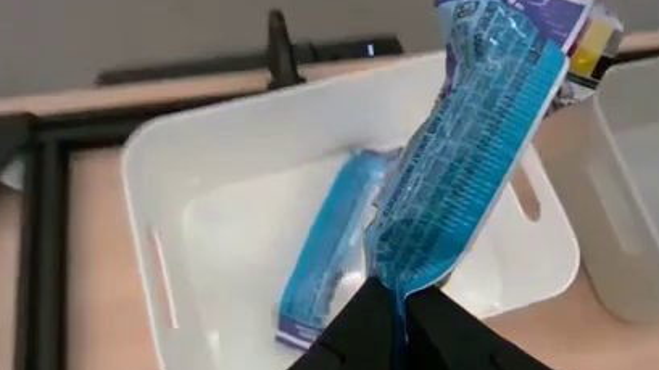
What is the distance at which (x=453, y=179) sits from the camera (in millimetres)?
95

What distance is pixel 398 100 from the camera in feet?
0.966

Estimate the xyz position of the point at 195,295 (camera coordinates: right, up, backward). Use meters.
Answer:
(-0.077, -0.064, -0.304)

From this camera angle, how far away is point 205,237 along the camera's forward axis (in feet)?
1.046

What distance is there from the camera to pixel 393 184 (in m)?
0.103

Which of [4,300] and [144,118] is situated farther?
[144,118]

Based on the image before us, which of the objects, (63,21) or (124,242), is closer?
(124,242)

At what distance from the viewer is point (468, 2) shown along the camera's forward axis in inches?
3.94

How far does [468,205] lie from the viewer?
9.5 centimetres

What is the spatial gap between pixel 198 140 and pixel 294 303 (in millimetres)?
100

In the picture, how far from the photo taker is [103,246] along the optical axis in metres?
0.317

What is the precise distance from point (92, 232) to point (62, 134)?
2.52 inches

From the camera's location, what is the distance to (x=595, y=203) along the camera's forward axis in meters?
0.288

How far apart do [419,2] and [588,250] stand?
4.155ft

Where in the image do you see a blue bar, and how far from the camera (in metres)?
(468, 126), 0.095 metres

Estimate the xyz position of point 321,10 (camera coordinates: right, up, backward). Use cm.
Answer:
(-2.0, 46.9, -142.9)

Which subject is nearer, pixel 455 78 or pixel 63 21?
pixel 455 78

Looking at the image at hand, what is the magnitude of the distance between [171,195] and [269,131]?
2.96 inches
